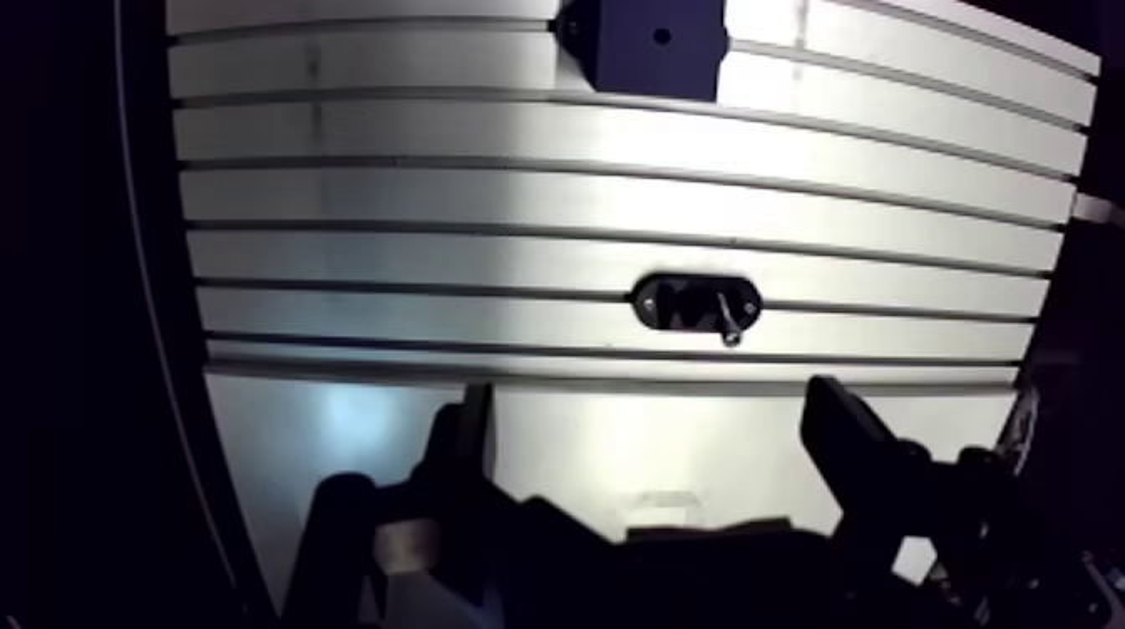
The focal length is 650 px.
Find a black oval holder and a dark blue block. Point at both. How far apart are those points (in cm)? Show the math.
Black oval holder: pixel (695, 305), depth ≈ 48.3 cm
Dark blue block: pixel (653, 37), depth ≈ 34.4 cm
Gap across the image ≈ 16.2 cm
Depth gap = 48.3 - 34.4 = 13.9 cm
Total distance = √(gap across the image² + depth gap²) = √(16.2² + 13.9²) = 21.3 cm
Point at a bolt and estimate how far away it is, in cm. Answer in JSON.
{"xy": [729, 322], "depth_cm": 46.0}
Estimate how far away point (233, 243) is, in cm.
46.8
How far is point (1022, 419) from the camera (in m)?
0.54
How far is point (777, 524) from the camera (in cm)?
60.0
